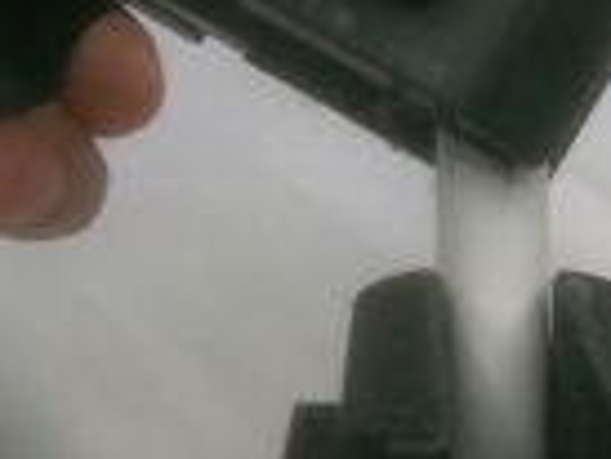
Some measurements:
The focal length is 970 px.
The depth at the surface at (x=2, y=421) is 9.5 inches.
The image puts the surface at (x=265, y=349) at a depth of 10.4 inches.
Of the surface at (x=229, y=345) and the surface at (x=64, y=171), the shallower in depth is the surface at (x=64, y=171).
